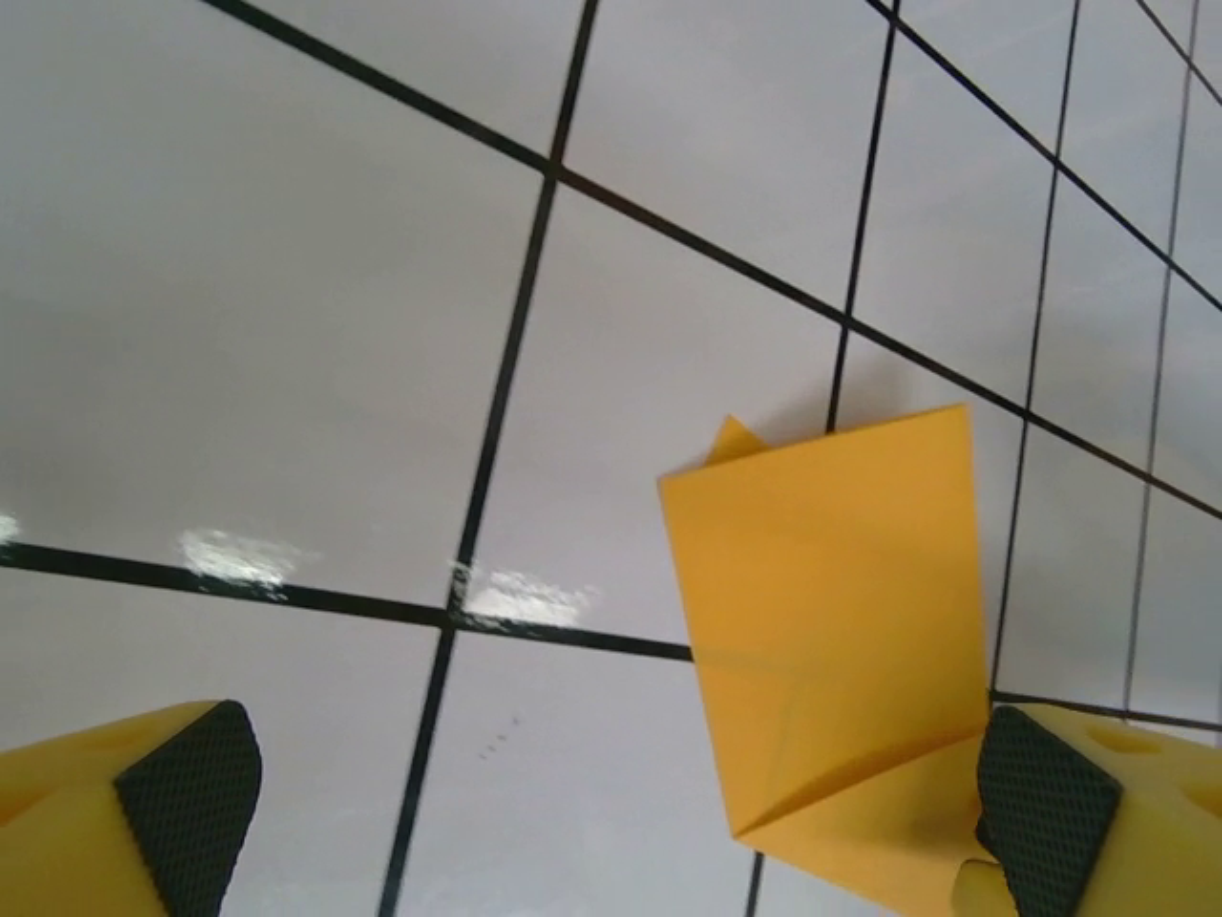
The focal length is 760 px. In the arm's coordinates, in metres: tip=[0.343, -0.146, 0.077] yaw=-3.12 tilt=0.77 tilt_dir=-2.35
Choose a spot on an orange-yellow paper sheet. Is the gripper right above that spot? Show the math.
Orange-yellow paper sheet: at (829, 554)
Going straight down, the gripper lands at: (421, 647)
Offset right in the picture: about 0.117 m
Offset up in the picture: about 0.012 m
Picture right, in the arm's axes = (cos(yaw), sin(yaw)) = (cos(-3.12), sin(-3.12)) = (-1.000, -0.022)
Picture up, in the arm's axes = (-sin(yaw), cos(yaw)) = (0.022, -1.000)
Move = offset right * picture right + offset up * picture up = 0.117 * (-1.000, -0.022) + 0.012 * (0.022, -1.000) = (-0.117, -0.015) m
Target = tip + move = (0.343, -0.146) + (-0.117, -0.015) = (0.226, -0.161) m
Length of the move = sqrt((-0.117)^2 + (-0.015)^2) = 0.118 m
Lined up (within 0.02 m)? 0.118 >= 0.02, so no
